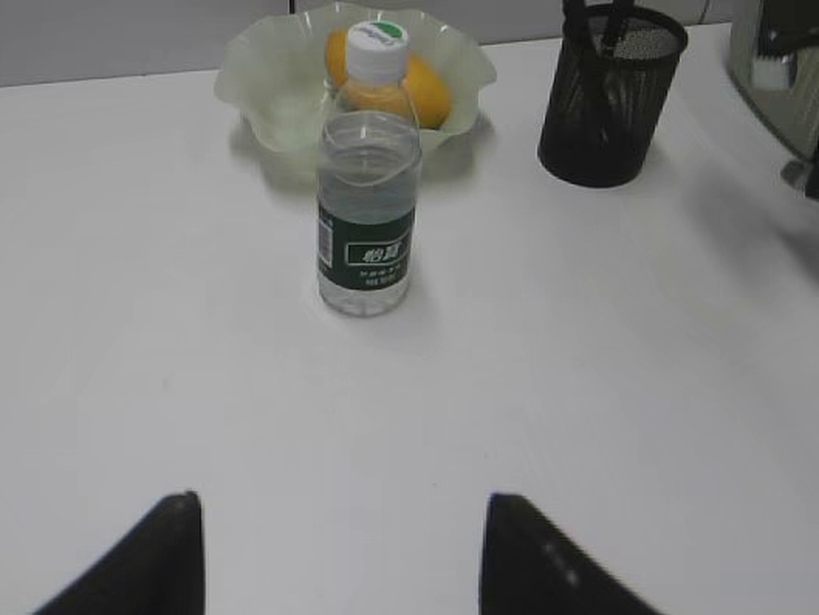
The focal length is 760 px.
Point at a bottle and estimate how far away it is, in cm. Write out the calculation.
Position in the image: (370, 143)
Edges: (320, 163), (418, 173)
Size in pixels = sqrt((418 - 320)^2 + (173 - 163)^2) = 99 px
True size: about 5.4 cm
Distance = focal length * true size / size in pixels = 760 * 5.4 / 99 = 41.5 cm
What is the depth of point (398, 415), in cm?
42.9
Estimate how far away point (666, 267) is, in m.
0.509
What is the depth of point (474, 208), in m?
0.551
